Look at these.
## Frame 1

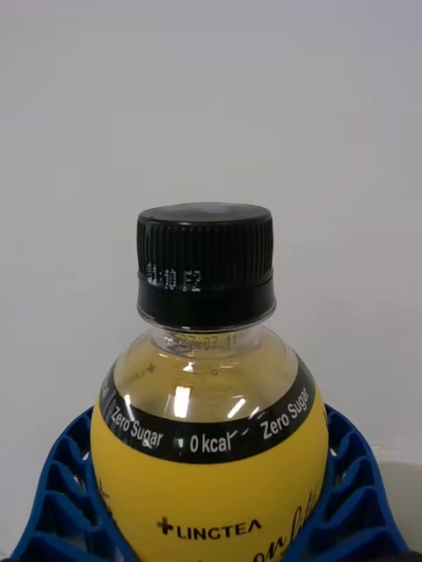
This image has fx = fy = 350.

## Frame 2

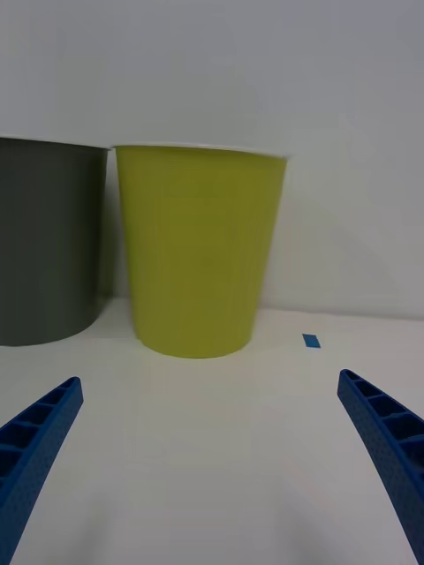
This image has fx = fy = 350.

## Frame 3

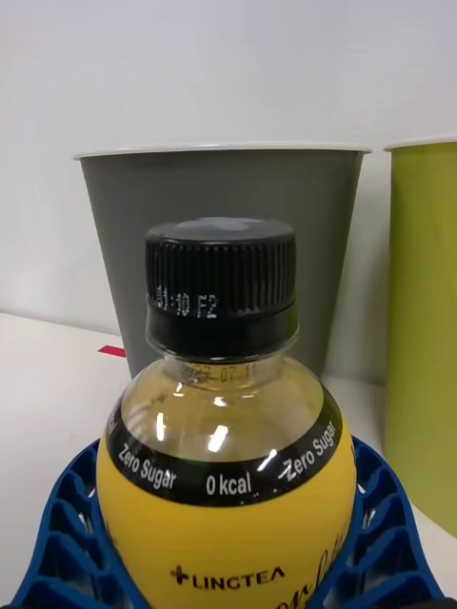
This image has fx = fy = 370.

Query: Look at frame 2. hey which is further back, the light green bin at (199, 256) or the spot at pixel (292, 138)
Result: Looks like the spot at pixel (292, 138).
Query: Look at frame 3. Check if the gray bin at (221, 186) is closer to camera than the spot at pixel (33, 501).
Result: Yes
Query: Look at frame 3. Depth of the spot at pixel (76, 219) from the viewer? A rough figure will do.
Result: Depth: 479 mm.
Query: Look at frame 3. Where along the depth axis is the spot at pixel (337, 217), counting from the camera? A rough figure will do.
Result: Estimated at 229 mm.
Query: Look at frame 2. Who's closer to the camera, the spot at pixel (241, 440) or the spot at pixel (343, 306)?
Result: I'd say the spot at pixel (241, 440).
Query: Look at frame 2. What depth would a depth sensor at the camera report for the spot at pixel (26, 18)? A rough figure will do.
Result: It's about 439 mm away.
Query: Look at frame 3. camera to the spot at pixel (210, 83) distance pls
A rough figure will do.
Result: Roughly 348 mm from the viewpoint.
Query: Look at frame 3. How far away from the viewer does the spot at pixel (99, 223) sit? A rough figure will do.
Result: Around 239 mm.
